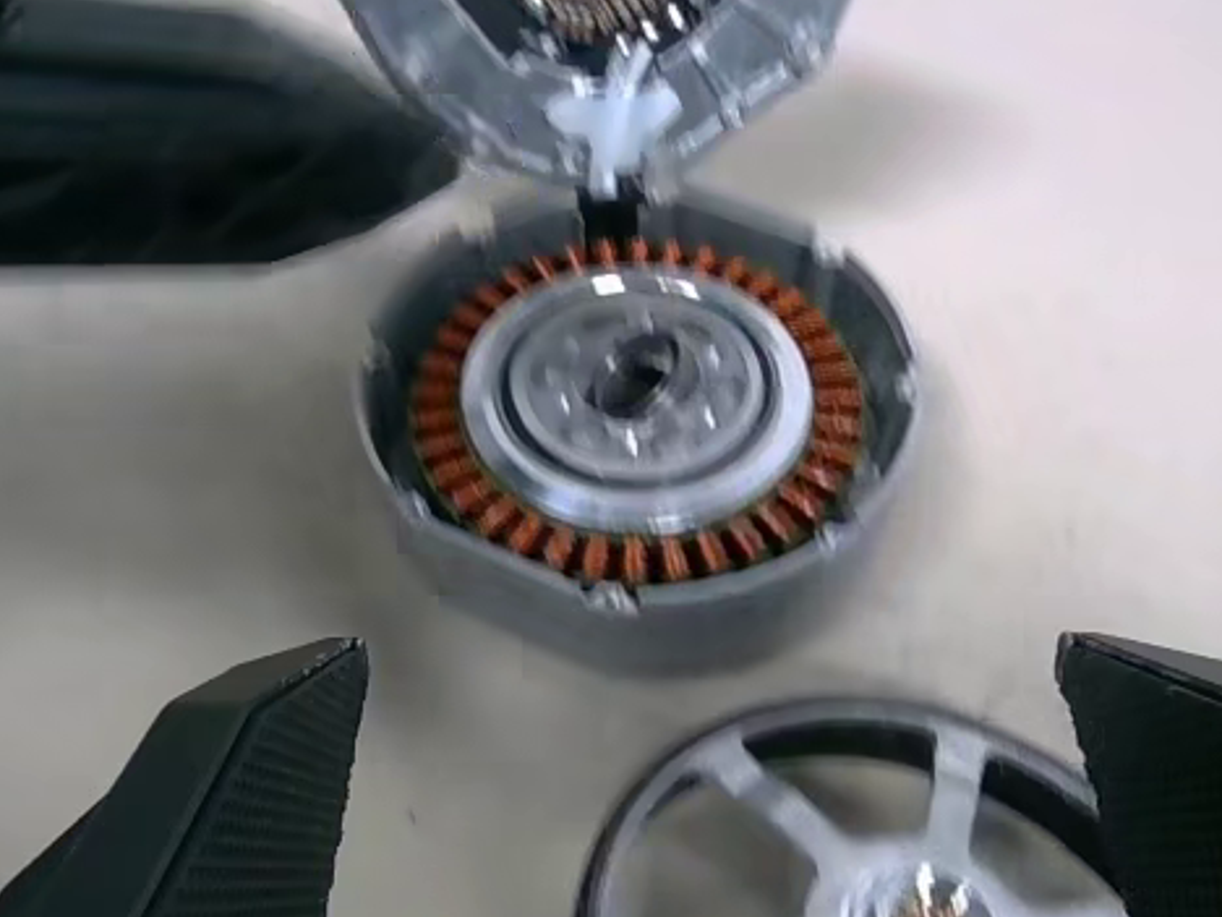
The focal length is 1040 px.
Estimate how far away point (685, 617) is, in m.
0.160
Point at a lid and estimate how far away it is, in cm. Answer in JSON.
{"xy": [586, 56], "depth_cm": 18.7}
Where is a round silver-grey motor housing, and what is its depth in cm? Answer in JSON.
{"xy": [729, 617], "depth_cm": 16.3}
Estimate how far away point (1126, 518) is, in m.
0.188
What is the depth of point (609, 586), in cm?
15.8
